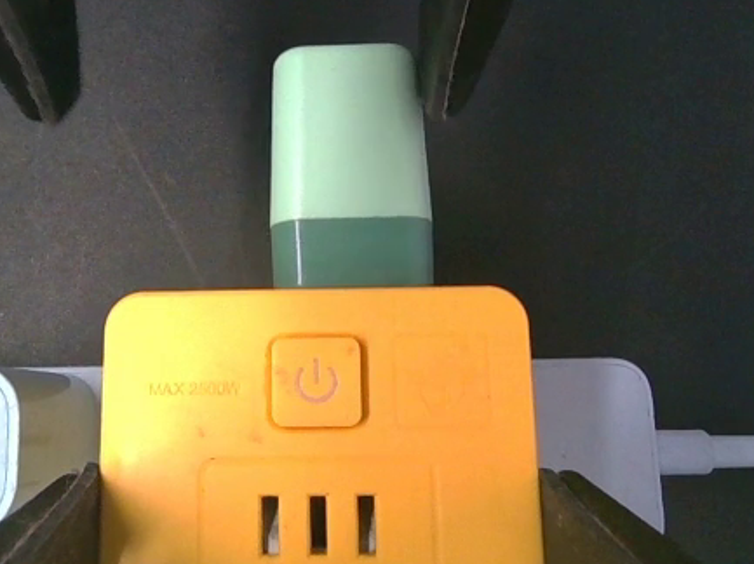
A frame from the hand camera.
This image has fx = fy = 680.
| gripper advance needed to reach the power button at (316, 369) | 6 millimeters |
